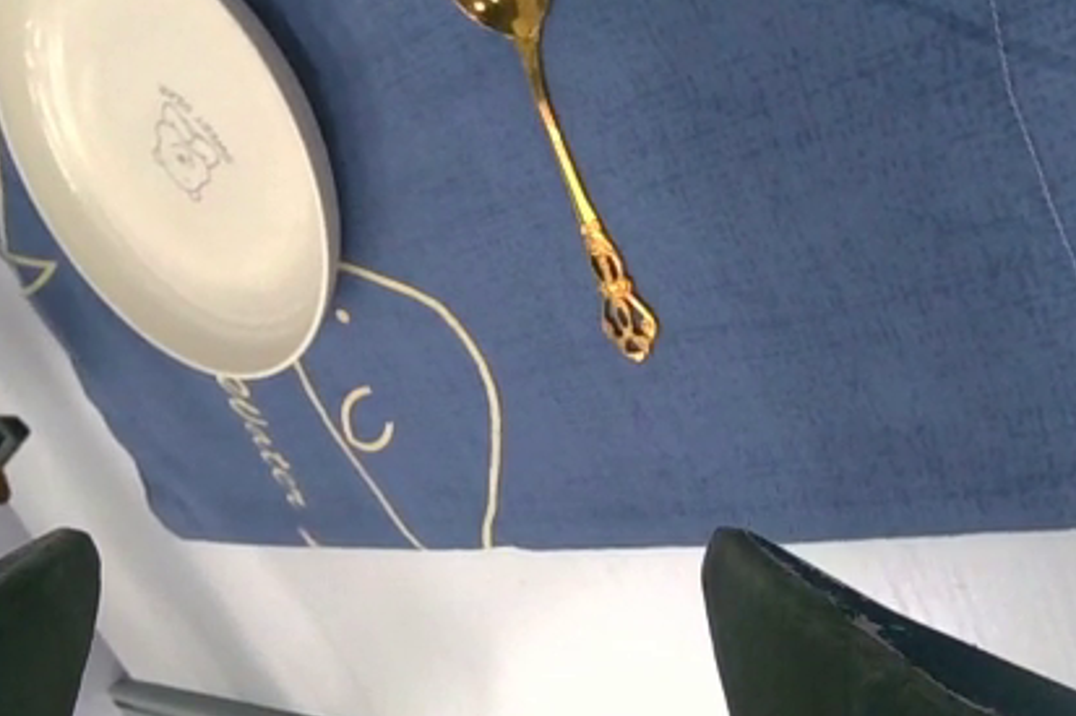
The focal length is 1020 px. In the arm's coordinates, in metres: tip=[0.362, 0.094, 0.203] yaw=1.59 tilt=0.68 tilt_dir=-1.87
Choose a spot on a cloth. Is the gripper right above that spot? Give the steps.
Cloth: pixel (845, 115)
Where the gripper would land: (833, 132)
Offset right in the picture ≈ 0.001 m
Offset up in the picture ≈ 0.005 m
Picture right, in the arm's axes = (cos(yaw), sin(yaw)) = (cos(1.59), sin(1.59)) = (-0.019, 1.000)
Picture up, in the arm's axes = (-sin(yaw), cos(yaw)) = (-1.000, -0.019)
Move = offset right × picture right + offset up × picture up = 0.001 × (-0.019, 1.000) + 0.005 × (-1.000, -0.019) = (-0.005, 0.001) m
Target = tip + move = (0.362, 0.094) + (-0.005, 0.001) = (0.357, 0.095) m
Distance to move = √((-0.005)² + 0.001²) = 0.005 m
Lined up (within 0.02 m)? 0.005 < 0.02, so yes
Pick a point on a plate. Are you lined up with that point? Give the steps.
Plate: pixel (160, 131)
Where the gripper would land: (833, 132)
Offset right in the picture ≈ -0.269 m
Offset up in the picture ≈ -0.074 m
Picture right, in the arm's axes = (cos(yaw), sin(yaw)) = (cos(1.59), sin(1.59)) = (-0.019, 1.000)
Picture up, in the arm's axes = (-sin(yaw), cos(yaw)) = (-1.000, -0.019)
Move = offset right × picture right + offset up × picture up = -0.269 × (-0.019, 1.000) + (-0.074) × (-1.000, -0.019) = (0.079, -0.268) m
Target = tip + move = (0.362, 0.094) + (0.079, -0.268) = (0.441, -0.174) m
Distance to move = √(0.079² + (-0.268)²) = 0.279 m
Lined up (within 0.02 m)? 0.279 ≥ 0.02, so no
